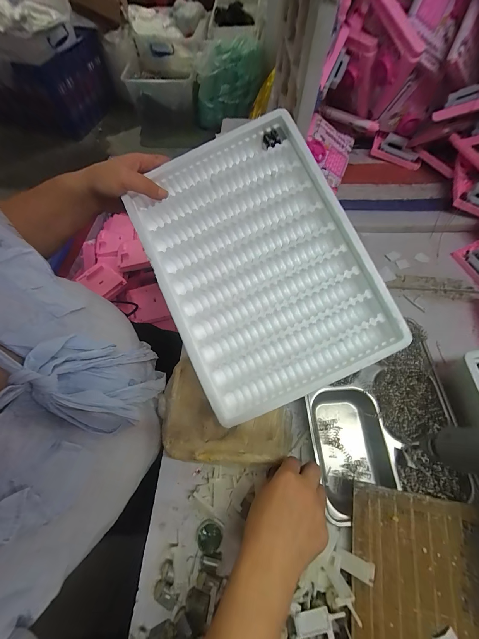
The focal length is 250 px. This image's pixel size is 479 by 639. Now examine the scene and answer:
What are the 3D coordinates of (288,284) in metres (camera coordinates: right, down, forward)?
(0.067, -0.048, 0.339)

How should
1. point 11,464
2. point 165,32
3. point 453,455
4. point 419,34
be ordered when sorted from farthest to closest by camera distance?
point 165,32 > point 419,34 > point 453,455 > point 11,464

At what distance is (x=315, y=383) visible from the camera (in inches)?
11.76

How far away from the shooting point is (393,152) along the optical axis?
0.64 meters

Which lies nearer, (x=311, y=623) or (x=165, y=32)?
(x=311, y=623)

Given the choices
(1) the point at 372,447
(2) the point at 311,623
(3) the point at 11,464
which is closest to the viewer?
(3) the point at 11,464

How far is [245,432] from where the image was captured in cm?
37.3

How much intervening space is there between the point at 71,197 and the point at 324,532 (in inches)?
20.11

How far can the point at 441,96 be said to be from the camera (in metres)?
0.56

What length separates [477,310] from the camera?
486 mm

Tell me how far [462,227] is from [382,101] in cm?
33.1

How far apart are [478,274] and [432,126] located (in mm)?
347

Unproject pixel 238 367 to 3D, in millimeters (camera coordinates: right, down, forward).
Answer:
(-2, 65, 338)

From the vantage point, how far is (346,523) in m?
0.32

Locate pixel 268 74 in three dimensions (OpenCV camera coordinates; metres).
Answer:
(0.167, -1.402, 1.426)

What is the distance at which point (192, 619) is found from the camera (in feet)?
0.95

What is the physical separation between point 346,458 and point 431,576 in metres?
0.14

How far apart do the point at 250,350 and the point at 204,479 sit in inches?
8.41

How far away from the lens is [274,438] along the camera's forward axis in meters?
0.37

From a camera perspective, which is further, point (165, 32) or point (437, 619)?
point (165, 32)

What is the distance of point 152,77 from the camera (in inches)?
71.69

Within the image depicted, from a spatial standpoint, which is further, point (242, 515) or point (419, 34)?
point (419, 34)

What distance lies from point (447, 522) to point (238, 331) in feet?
1.17
